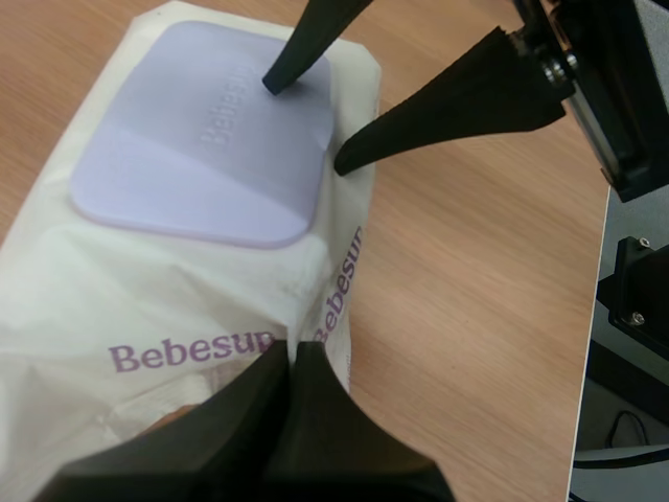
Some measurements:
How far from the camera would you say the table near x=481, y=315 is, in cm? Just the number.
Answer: 23.1
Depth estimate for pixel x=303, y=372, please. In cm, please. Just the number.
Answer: 10.1
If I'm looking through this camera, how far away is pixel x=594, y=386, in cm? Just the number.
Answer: 109.7
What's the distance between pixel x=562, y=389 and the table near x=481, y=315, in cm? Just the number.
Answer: 5.9
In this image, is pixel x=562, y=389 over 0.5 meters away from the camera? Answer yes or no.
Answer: No.
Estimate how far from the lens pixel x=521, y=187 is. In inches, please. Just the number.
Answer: 11.6
